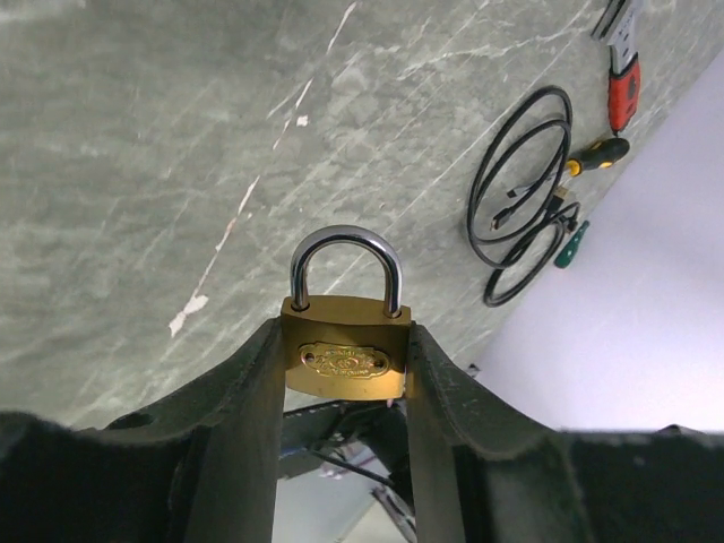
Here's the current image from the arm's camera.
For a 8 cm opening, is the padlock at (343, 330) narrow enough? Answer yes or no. Yes.
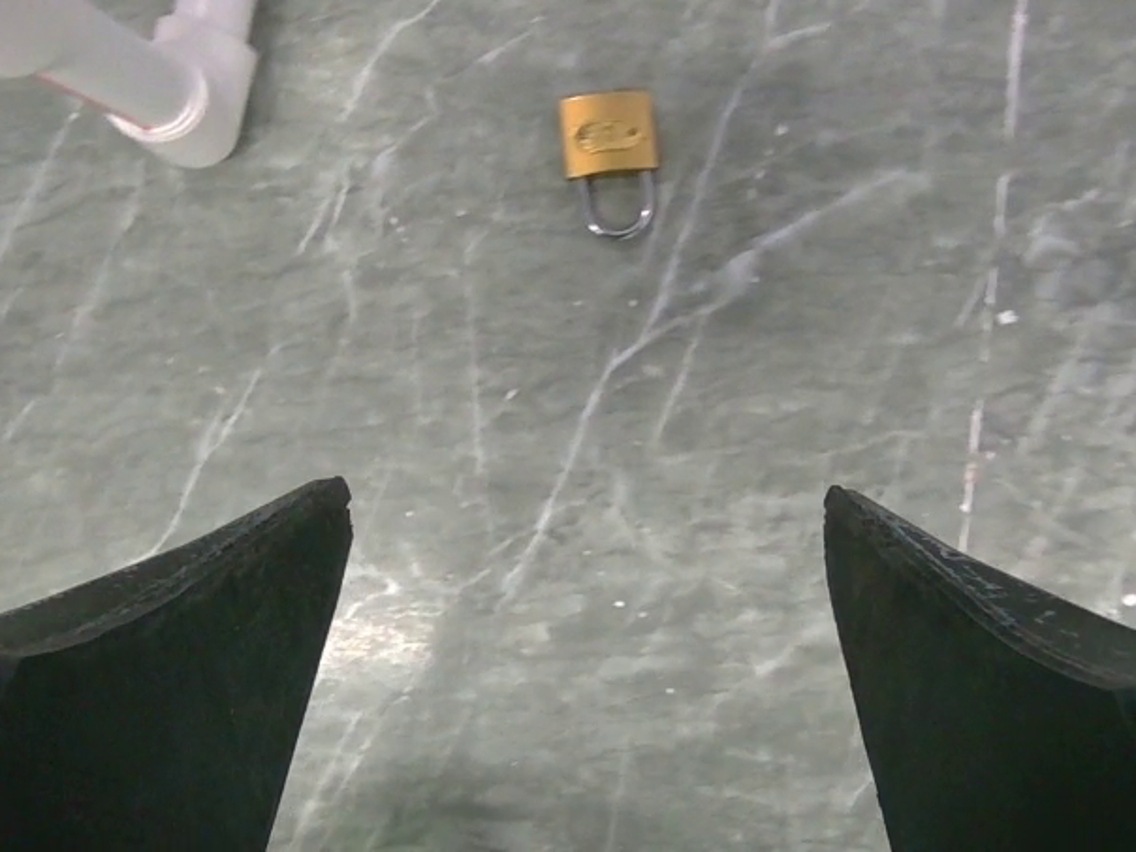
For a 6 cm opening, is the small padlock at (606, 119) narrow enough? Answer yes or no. Yes.
